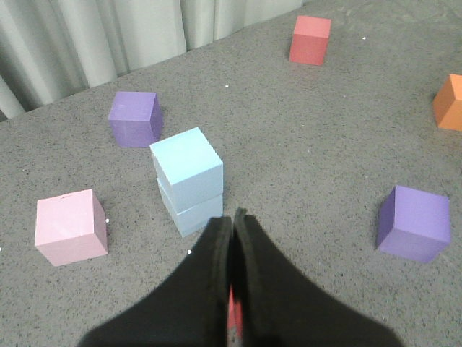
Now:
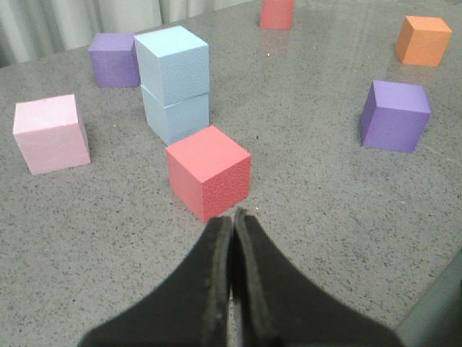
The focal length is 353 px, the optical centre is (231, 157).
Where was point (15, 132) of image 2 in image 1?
[37, 243]
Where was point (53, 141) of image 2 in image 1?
[72, 245]
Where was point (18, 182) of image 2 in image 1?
[42, 274]
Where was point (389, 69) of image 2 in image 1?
[422, 134]
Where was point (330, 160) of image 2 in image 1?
[340, 268]
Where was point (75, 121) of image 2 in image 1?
[91, 231]
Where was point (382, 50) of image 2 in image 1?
[419, 104]
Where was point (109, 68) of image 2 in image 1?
[128, 133]
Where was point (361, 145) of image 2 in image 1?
[375, 249]
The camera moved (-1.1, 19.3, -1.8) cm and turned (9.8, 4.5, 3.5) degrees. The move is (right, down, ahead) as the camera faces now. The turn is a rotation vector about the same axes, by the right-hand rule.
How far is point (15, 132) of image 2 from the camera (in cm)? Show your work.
Same point in image 1: (37, 243)
Lens distortion: small
Without the rotation = (37, 243) rotated by (-9.8, -4.5, -3.5) degrees = (-7, 331)
Shift in y = 331 − 132 = 199 px
Pixels from centre = 331 − 157 = 174 px
Depth = (focal length × move down − pixels from centre × move ahead) / shift = (353 × 19.3 − 174 × (-1.8)) / 199 = (6812.9 − (-313.2)) / 199 = 7126.1 / 199 = 35.8 cm
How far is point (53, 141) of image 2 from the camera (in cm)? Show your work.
Same point in image 1: (72, 245)
Lens distortion: small
Without the rotation = (72, 245) rotated by (-9.8, -4.5, -3.5) degrees = (34, 330)
Shift in y = 330 − 141 = 189 px
Pixels from centre = 330 − 157 = 173 px
Depth = (focal length × move down − pixels from centre × move ahead) / shift = (353 × 19.3 − 173 × (-1.8)) / 189 = (6812.9 − (-311.4)) / 189 = 7124.3 / 189 = 37.7 cm
